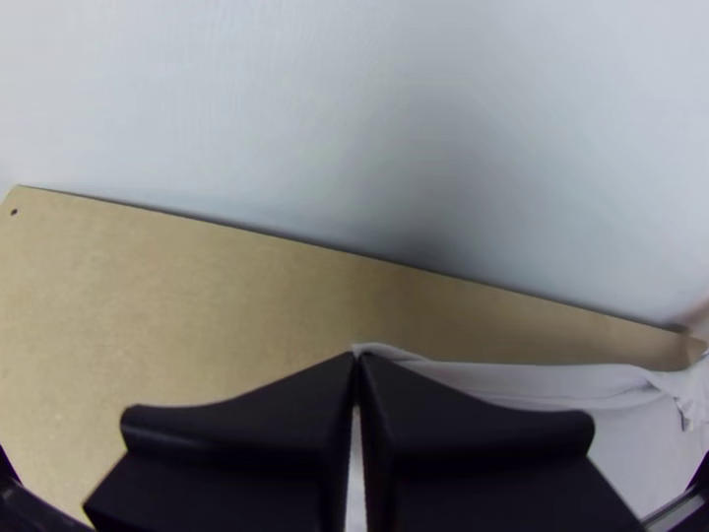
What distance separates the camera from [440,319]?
0.233 metres

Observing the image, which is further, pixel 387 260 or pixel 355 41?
pixel 387 260

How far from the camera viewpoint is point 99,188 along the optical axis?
0.194 m

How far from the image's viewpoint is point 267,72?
14.6cm

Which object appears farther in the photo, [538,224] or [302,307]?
[538,224]

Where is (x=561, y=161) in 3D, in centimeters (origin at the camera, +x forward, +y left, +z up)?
(19.0, -13.8, 7.1)

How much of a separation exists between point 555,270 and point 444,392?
294 millimetres

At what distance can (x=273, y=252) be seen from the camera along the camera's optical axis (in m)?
0.218

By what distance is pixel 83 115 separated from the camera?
14.5 cm

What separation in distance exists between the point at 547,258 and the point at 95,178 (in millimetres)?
380

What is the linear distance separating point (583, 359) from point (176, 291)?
0.343 metres

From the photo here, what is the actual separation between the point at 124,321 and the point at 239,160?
11.8 cm

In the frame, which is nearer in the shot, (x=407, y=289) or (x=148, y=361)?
(x=148, y=361)

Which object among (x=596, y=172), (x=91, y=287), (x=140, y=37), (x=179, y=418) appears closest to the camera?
(x=179, y=418)

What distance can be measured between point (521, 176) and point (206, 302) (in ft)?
0.706

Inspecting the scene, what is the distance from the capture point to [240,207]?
0.731ft

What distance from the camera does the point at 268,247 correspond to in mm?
219

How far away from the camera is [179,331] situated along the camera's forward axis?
0.169m

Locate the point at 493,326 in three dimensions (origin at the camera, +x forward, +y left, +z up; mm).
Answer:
(247, -108, -47)

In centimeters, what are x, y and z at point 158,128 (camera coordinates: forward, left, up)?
(16.5, 11.6, 8.1)

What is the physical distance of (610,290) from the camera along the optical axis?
333mm

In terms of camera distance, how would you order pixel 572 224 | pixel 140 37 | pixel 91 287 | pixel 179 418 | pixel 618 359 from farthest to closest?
pixel 618 359
pixel 572 224
pixel 91 287
pixel 140 37
pixel 179 418

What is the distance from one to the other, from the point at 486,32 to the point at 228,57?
0.126 m
